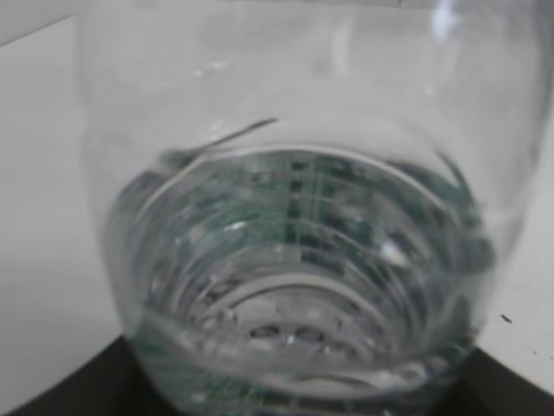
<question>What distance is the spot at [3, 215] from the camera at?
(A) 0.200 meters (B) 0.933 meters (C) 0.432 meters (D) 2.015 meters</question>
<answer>A</answer>
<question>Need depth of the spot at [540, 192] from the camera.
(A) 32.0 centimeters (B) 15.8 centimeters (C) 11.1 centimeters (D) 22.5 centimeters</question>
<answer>D</answer>
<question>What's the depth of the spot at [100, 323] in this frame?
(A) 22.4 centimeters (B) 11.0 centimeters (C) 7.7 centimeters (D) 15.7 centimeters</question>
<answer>D</answer>
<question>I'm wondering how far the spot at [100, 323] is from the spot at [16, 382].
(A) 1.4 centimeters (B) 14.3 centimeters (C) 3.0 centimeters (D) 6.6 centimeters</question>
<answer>C</answer>
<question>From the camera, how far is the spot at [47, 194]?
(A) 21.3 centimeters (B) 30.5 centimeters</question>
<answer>A</answer>
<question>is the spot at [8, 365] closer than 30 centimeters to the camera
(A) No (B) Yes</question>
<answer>B</answer>
